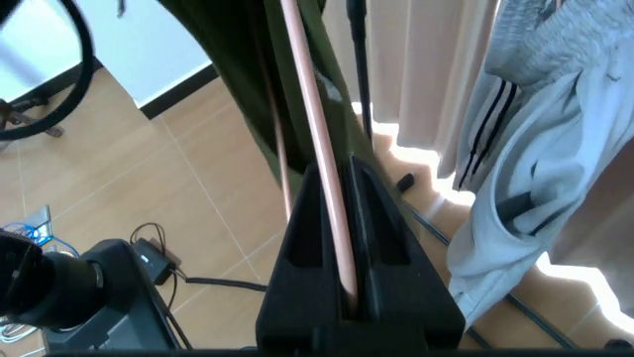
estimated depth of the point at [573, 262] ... 0.9 m
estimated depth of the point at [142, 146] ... 1.7 m
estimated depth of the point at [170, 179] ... 1.6 m
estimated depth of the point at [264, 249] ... 1.2 m
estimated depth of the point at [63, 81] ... 2.1 m
